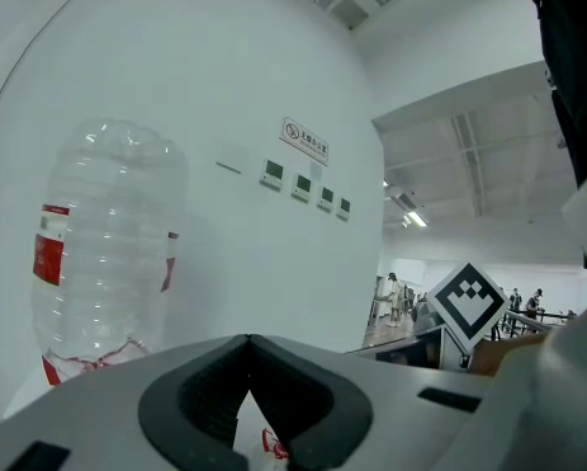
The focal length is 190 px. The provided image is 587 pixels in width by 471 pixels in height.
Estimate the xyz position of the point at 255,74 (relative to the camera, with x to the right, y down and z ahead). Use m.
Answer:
(-0.118, -0.644, 0.628)

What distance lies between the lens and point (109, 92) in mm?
311

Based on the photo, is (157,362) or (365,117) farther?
(365,117)

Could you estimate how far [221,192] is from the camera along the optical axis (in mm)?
520

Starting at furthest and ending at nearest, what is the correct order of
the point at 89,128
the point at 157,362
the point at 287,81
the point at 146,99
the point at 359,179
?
the point at 359,179 > the point at 287,81 > the point at 146,99 > the point at 89,128 > the point at 157,362

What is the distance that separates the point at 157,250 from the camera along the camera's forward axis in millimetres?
230

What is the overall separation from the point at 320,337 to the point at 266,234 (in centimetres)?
48.8

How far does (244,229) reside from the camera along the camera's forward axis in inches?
22.00

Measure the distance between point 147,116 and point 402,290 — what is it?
626.4 cm

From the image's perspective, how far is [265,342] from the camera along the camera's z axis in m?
0.093

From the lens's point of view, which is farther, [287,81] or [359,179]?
[359,179]

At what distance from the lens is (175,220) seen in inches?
10.43

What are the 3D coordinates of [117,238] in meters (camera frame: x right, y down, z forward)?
(-0.215, 0.001, 0.173)

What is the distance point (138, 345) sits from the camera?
0.876 feet

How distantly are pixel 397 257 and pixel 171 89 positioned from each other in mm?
6006

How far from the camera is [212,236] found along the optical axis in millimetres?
496

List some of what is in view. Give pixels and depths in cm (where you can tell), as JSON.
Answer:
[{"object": "clear containers", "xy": [269, 470]}, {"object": "jug", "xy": [103, 252], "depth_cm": 15.8}]

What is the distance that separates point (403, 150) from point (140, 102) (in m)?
3.278
